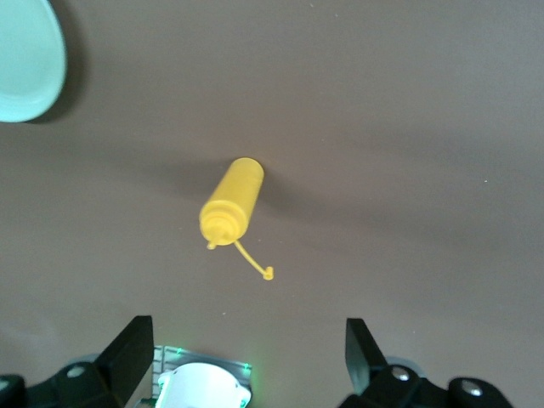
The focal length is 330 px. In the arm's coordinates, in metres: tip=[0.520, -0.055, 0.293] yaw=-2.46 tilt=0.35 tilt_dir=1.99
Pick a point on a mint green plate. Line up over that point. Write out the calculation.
Mint green plate: at (25, 59)
Going straight down, the gripper lands at: (284, 151)
Error right in the picture ≈ -0.321 m
Error up in the picture ≈ 0.112 m
Picture right, in the arm's axes = (cos(yaw), sin(yaw)) = (cos(-2.46), sin(-2.46)) = (-0.777, -0.630)
Picture up, in the arm's axes = (-sin(yaw), cos(yaw)) = (0.630, -0.777)
Move = error right × picture right + error up × picture up = -0.321 × (-0.777, -0.630) + 0.112 × (0.630, -0.777) = (0.320, 0.115) m
Target = tip + move = (0.520, -0.055) + (0.320, 0.115) = (0.840, 0.060) m
Length of the move = √(0.320² + 0.115²) = 0.340 m
Lined up before the move (within 0.02 m)? 0.340 ≥ 0.02, so no
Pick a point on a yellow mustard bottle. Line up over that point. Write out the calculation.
Yellow mustard bottle: at (231, 200)
Going straight down, the gripper lands at: (284, 151)
Error right in the picture ≈ -0.046 m
Error up in the picture ≈ -0.013 m
Picture right, in the arm's axes = (cos(yaw), sin(yaw)) = (cos(-2.46), sin(-2.46)) = (-0.777, -0.630)
Picture up, in the arm's axes = (-sin(yaw), cos(yaw)) = (0.630, -0.777)
Move = error right × picture right + error up × picture up = -0.046 × (-0.777, -0.630) + (-0.013) × (0.630, -0.777) = (0.028, 0.039) m
Target = tip + move = (0.520, -0.055) + (0.028, 0.039) = (0.548, -0.016) m
Length of the move = √(0.028² + 0.039²) = 0.048 m
Lined up before the move (within 0.02 m)? 0.048 ≥ 0.02, so no
